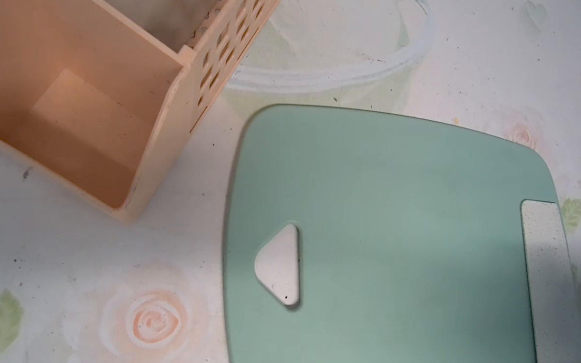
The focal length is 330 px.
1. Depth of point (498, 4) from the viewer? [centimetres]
37.4 centimetres
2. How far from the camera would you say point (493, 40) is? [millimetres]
359 millimetres
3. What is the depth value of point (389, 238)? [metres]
0.267 metres
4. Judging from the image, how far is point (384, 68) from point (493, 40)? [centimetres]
15.0 centimetres
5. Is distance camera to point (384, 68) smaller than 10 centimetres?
no
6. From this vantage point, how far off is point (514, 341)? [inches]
11.3 inches
